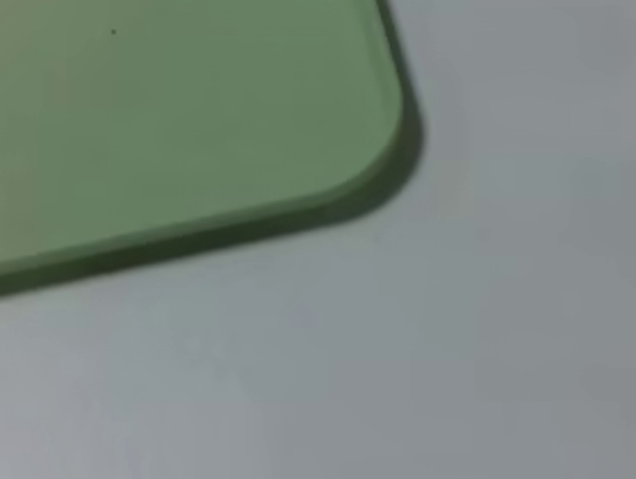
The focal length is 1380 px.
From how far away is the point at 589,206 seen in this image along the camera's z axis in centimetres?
41.4

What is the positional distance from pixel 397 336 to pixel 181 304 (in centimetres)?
6.5

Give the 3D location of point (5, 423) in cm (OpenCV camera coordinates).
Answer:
(-8.9, 5.2, 39.8)

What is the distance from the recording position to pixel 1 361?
40.7cm

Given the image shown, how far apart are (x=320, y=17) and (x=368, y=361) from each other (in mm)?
125

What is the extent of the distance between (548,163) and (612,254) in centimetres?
3.6

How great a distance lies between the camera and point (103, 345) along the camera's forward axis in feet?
1.333

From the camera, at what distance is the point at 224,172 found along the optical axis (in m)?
0.429

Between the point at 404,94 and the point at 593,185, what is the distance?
67 millimetres

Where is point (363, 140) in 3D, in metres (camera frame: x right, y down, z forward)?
(0.014, -0.031, 0.430)

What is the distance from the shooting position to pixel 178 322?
0.408 meters

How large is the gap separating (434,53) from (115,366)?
144 mm

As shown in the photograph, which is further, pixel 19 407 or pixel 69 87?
pixel 69 87

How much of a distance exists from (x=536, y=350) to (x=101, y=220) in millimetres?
138

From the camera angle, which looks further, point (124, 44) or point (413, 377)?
point (124, 44)

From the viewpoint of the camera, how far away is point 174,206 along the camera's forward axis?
0.425 metres

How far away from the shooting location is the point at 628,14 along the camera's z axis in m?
0.448

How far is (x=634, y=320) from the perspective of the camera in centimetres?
39.4

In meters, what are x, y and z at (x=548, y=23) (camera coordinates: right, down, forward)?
(0.075, -0.070, 0.449)

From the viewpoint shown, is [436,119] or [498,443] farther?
[436,119]

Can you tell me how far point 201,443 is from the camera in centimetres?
38.8
